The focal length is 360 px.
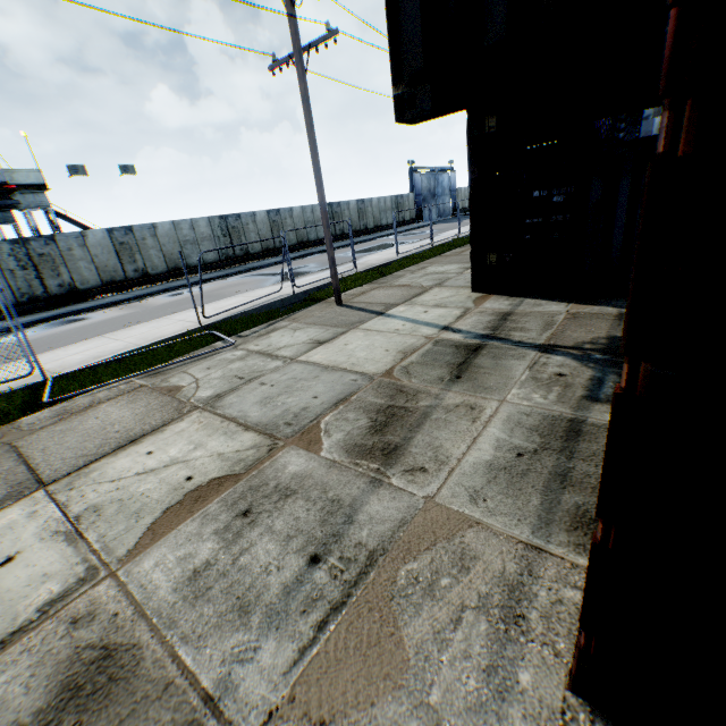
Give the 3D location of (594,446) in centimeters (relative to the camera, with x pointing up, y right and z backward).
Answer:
(-84, 234, -366)

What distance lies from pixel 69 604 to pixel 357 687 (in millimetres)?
2373

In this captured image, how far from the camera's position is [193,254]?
77.5 ft

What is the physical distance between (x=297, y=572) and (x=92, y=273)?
74.7 feet

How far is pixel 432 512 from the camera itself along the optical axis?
317 cm

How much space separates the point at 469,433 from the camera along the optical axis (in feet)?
13.5

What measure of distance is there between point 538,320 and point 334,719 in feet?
22.9

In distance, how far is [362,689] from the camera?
2070 millimetres

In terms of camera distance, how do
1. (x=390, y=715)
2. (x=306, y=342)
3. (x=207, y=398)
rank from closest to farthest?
1. (x=390, y=715)
2. (x=207, y=398)
3. (x=306, y=342)

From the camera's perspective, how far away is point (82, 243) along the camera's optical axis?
1900 centimetres

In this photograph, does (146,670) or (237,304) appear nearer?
(146,670)

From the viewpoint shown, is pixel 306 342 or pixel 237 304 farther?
pixel 237 304

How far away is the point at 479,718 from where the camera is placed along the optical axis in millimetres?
1887

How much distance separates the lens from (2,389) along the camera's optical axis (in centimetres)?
780

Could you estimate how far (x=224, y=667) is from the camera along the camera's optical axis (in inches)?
89.3

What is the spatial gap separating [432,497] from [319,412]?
86.4 inches

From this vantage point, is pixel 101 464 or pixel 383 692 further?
pixel 101 464

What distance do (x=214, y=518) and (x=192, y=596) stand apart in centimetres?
77

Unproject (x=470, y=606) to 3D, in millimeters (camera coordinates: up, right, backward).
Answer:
(-1612, 710, -2404)

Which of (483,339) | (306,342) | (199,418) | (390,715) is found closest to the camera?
(390,715)

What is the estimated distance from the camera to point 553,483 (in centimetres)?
328

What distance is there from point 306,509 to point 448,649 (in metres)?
1.63

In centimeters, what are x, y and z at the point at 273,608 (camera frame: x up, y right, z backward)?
(-174, -63, -257)
